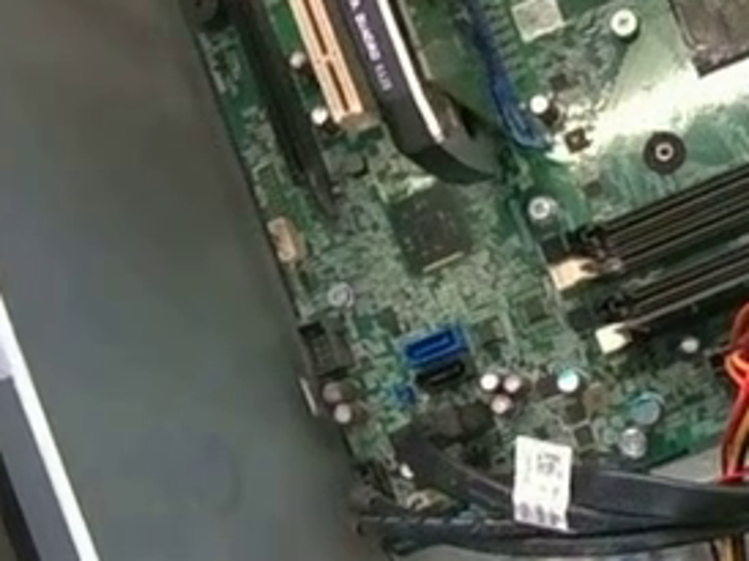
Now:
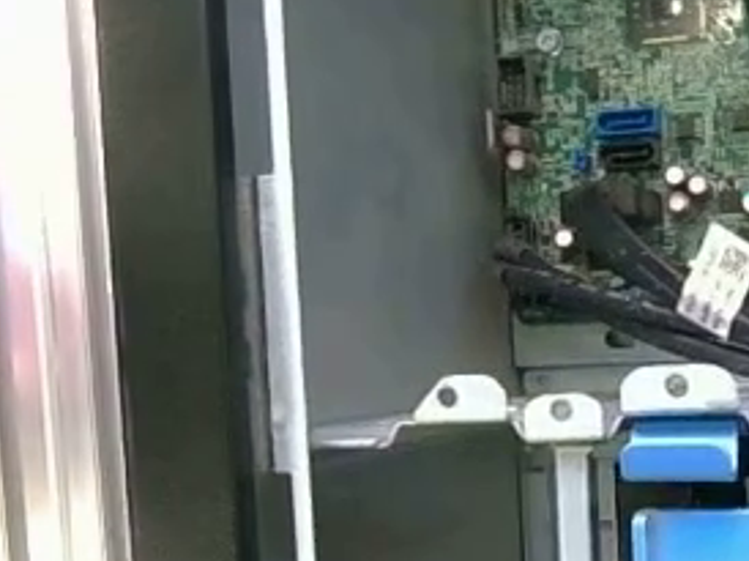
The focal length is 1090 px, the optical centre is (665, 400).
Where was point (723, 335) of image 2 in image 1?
[563, 528]
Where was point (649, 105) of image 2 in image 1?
[447, 324]
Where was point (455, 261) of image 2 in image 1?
[311, 530]
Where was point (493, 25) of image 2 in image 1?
[287, 296]
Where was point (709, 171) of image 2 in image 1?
[521, 365]
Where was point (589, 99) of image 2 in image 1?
[393, 336]
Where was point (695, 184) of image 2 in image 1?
[511, 383]
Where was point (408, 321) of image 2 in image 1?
out of view
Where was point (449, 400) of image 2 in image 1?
out of view
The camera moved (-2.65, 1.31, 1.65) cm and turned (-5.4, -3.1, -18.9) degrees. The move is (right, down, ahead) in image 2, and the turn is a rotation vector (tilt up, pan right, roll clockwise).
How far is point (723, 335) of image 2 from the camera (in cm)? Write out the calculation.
Same point in image 1: (563, 528)
Lens distortion: small
With the camera's turn undone = (563, 528) rotated by (5.4, 3.1, 18.9) degrees = (603, 396)
Parallax in x = 603 − 723 = -120 px
Pixels from centre = 603 − 665 = -62 px
Depth = (focal length × move right − pixels from centre × move ahead) ÷ parallax = (1090 × (-2.65) − (-62) × 1.65) ÷ (-120) = (-2888.5 − (-102.3)) ÷ (-120) = -2786.2 ÷ (-120) = 23.2 cm
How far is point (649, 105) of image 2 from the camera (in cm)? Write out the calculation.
Same point in image 1: (447, 324)
Lens distortion: small
With the camera's turn undone = (447, 324) rotated by (5.4, 3.1, 18.9) degrees = (557, 165)
Parallax in x = 557 − 649 = -92 px
Pixels from centre = 557 − 665 = -108 px
Depth = (focal length × move right − pixels from centre × move ahead) ÷ parallax = (1090 × (-2.65) − (-108) × 1.65) ÷ (-92) = (-2888.5 − (-178.2)) ÷ (-92) = -2710.3 ÷ (-92) = 29.5 cm
